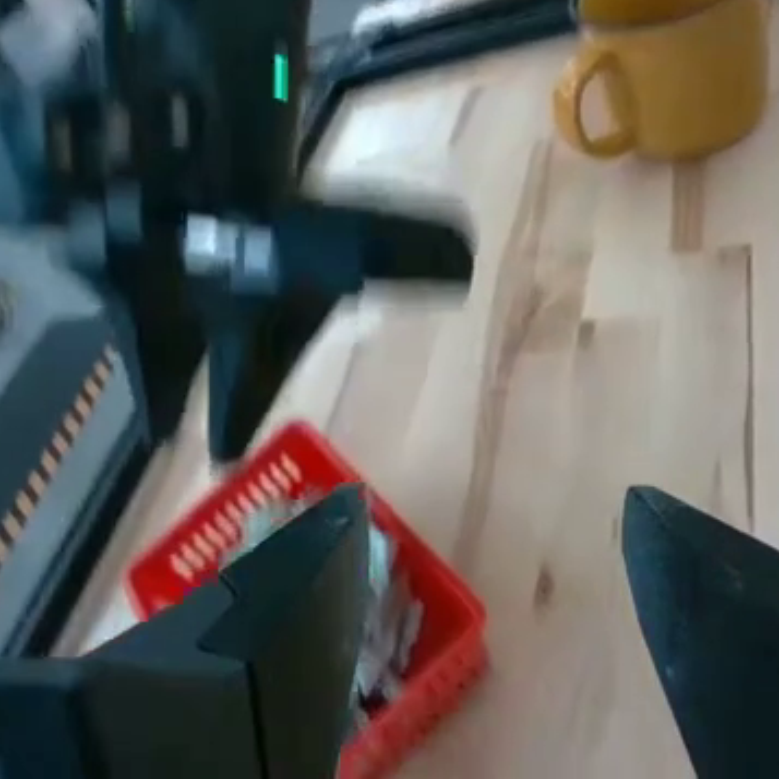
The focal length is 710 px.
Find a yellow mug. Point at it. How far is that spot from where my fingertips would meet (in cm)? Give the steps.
Where the fingertips would meet: pixel (499, 516), depth: about 11.0 cm
Yellow mug: pixel (668, 73), depth: about 39.3 cm
Ahead = object depth - fingertip depth = 39.3 - 11.0 = 28.3 cm
Right of the fingertips: about 12.1 cm
Down from the fingertips: about -19.8 cm
Total distance = sqrt(ahead^2 + right^2 + down^2) = sqrt(28.3^2 + 12.1^2 + (-19.8)^2) = 36.6 cm
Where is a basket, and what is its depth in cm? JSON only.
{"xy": [433, 670], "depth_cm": 24.3}
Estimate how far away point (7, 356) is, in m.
2.414
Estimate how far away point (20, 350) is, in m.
2.392
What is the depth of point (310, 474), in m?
0.357
